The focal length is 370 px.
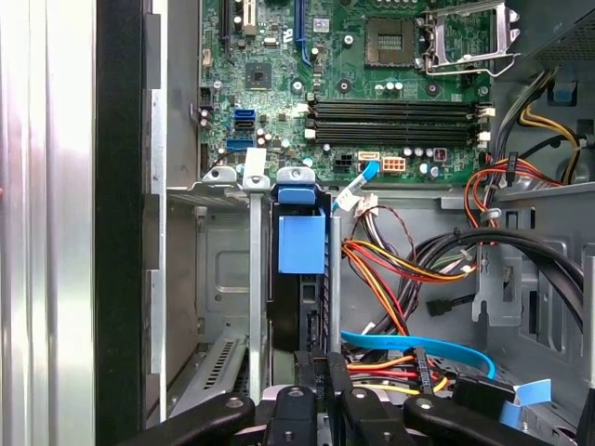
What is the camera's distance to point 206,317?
32.1 cm

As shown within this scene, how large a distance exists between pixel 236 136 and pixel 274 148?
33mm

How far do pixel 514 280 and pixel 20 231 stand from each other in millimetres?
409

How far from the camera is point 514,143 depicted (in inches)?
12.77

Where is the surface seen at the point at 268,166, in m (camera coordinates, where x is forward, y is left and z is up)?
(0.308, 0.025, 0.051)

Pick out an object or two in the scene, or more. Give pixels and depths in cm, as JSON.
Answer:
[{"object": "disk", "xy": [299, 280], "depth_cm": 17.2}]

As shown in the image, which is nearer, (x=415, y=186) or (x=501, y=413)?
(x=501, y=413)

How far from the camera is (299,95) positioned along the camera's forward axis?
0.309 metres

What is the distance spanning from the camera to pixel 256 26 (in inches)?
12.04

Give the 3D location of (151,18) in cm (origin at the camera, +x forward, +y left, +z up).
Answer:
(15.4, 6.2, 8.9)

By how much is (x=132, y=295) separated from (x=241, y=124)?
0.628ft

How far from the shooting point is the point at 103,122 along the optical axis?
0.488 feet

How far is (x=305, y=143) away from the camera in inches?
12.12

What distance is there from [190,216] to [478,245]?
22.2 cm

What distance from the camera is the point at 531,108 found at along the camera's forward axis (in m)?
0.323

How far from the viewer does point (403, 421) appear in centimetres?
10.2

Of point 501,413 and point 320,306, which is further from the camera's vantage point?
point 320,306

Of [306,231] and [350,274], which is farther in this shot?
[350,274]
